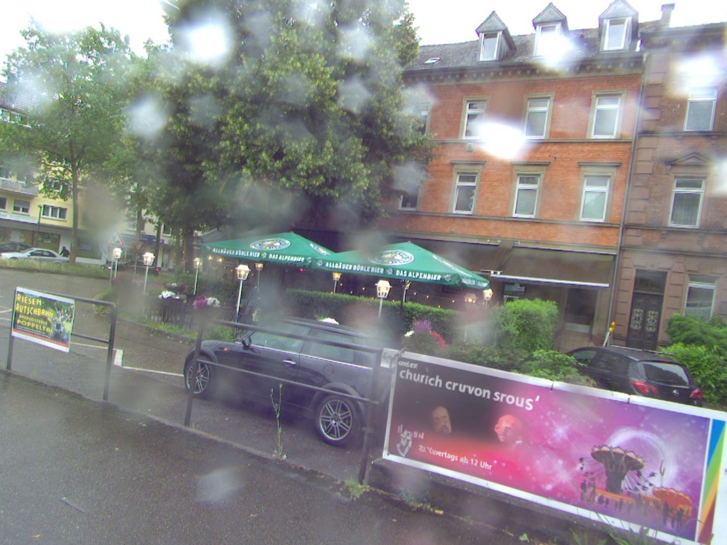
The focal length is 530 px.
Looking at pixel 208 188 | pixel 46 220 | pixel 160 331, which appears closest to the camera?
pixel 160 331

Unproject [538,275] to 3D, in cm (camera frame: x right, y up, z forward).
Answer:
(687, -14, 2171)

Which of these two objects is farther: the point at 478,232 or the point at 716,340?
the point at 478,232

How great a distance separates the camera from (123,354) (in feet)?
35.4

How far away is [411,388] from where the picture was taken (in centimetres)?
712

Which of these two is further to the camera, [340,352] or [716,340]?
[716,340]

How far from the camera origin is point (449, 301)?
25956 millimetres

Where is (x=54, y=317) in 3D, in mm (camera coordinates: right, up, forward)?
(-3673, -509, 6101)

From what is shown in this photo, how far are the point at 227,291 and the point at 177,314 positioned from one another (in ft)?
21.6

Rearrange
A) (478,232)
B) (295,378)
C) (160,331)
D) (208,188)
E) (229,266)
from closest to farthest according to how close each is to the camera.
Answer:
(295,378), (160,331), (208,188), (478,232), (229,266)

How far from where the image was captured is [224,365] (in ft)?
24.3

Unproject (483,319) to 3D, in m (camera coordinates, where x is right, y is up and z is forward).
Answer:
(2.65, -1.01, 12.03)

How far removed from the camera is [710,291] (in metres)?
22.1

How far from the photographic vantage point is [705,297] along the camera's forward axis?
22.4 metres

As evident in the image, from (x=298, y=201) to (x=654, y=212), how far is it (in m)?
14.3

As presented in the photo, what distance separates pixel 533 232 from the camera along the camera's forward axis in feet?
80.5

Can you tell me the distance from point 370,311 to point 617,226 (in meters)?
11.2

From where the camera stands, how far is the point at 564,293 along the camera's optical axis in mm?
23863

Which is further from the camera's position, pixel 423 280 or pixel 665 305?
pixel 665 305

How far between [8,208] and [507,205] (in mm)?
48795

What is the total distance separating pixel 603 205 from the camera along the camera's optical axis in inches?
932

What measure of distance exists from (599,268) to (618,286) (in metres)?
1.63

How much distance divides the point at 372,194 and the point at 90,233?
45.1 meters
